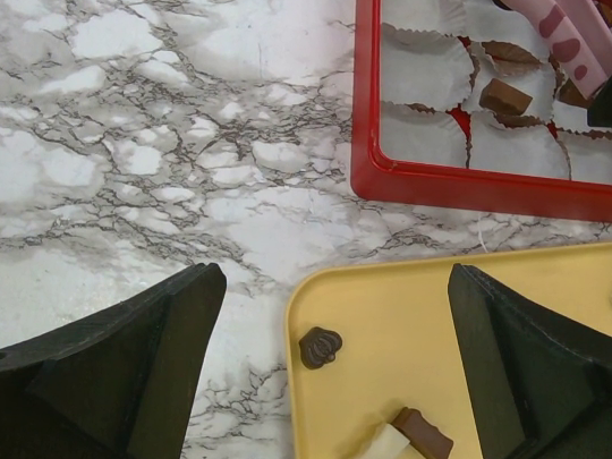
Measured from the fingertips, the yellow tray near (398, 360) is 16.4 cm away.
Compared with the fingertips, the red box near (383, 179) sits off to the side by 2.6 cm to the right.
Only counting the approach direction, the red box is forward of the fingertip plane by 11.7 cm.
